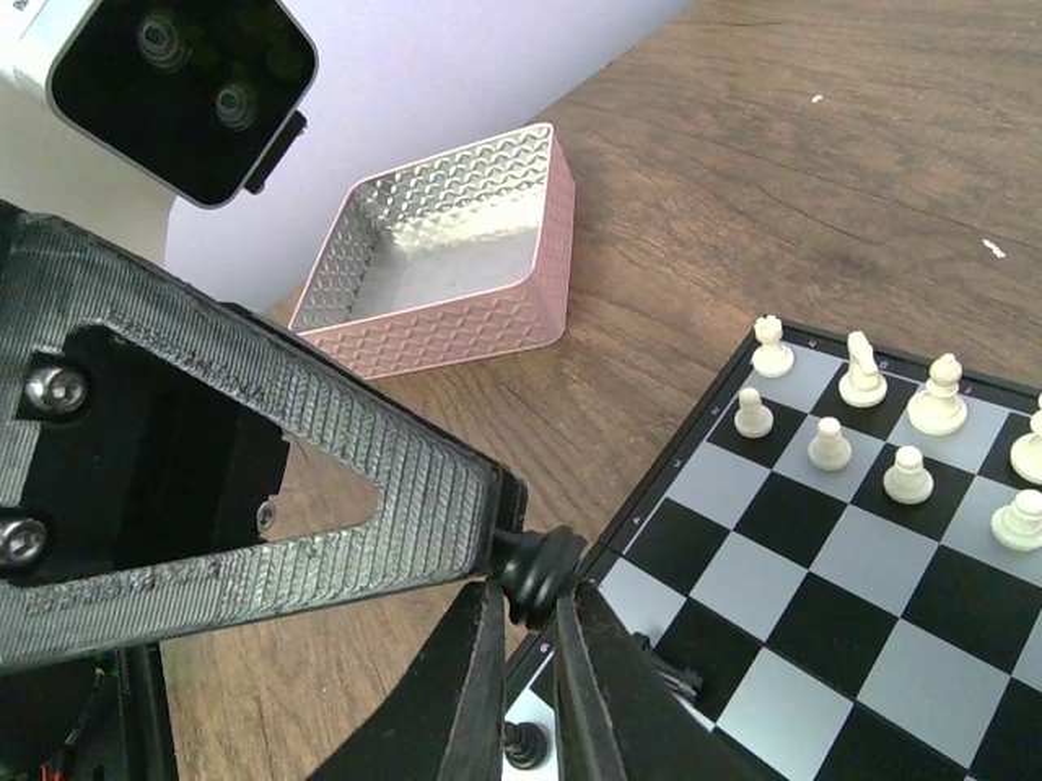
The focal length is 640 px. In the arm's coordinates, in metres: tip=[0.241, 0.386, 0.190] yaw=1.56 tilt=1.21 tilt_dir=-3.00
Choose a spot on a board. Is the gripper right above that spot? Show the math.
Board: pixel (858, 627)
Spot straight below the gripper: (528, 619)
Offset right in the image ≈ 0.062 m
Offset up in the image ≈ 0.049 m
Image right, in the arm's axes = (cos(yaw), sin(yaw)) = (cos(1.56), sin(1.56)) = (0.011, 1.000)
Image up, in the arm's axes = (-sin(yaw), cos(yaw)) = (-1.000, 0.011)
Move = offset right × image right + offset up × image up = 0.062 × (0.011, 1.000) + 0.049 × (-1.000, 0.011) = (-0.048, 0.063) m
Goal = tip + move = (0.241, 0.386) + (-0.048, 0.063) = (0.193, 0.449) m
Distance to move = √((-0.048)² + 0.063²) = 0.079 m
Lined up (within 0.02 m)? 0.079 ≥ 0.02, so no
